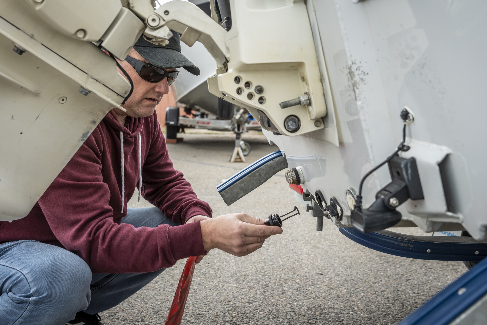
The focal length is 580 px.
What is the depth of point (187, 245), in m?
1.302
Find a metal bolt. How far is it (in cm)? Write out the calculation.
Location: (296, 101)
Endpoints: (279, 105), (309, 98)
Size in the image = √((309 − 279)² + (105 − 98)²) = 31 px
Actual size ≈ 6.2 cm
Depth = focal length × actual size ÷ size in the image = 580 × 6.2 ÷ 31 = 116.0 cm
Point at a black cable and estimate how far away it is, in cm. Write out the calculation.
Location: (387, 160)
Endpoints: (357, 196), (405, 124)
Size in the image = √((405 − 357)² + (196 − 124)²) = 87 px
Actual size ≈ 15.4 cm
Depth = focal length × actual size ÷ size in the image = 580 × 15.4 ÷ 87 = 102.7 cm
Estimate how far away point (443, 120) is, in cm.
97.9
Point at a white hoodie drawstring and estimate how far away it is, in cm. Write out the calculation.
Location: (122, 170)
Endpoints: (121, 131), (122, 213)
Size in the image = √((122 − 121)² + (213 − 131)²) = 82 px
Actual size ≈ 21.6 cm
Depth = focal length × actual size ÷ size in the image = 580 × 21.6 ÷ 82 = 152.8 cm
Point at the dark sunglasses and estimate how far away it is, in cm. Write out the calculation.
Location: (151, 71)
Endpoints: (125, 60), (175, 79)
Size in the image = √((175 − 125)² + (79 − 60)²) = 53 px
Actual size ≈ 13.3 cm
Depth = focal length × actual size ÷ size in the image = 580 × 13.3 ÷ 53 = 145.5 cm
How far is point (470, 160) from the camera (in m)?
0.953
